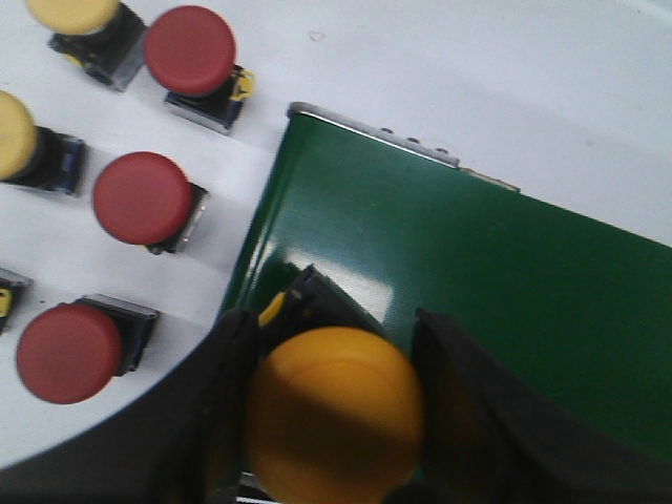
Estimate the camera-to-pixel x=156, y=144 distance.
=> ~28.5 cm
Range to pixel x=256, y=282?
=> ~21.8 cm
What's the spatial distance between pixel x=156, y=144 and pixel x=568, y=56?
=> ~25.6 cm
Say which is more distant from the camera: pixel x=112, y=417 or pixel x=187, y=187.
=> pixel x=187, y=187
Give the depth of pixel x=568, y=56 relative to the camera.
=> ~32.6 cm
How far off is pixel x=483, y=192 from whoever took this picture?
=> ~23.7 cm
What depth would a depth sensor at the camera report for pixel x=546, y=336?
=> ~23.6 cm
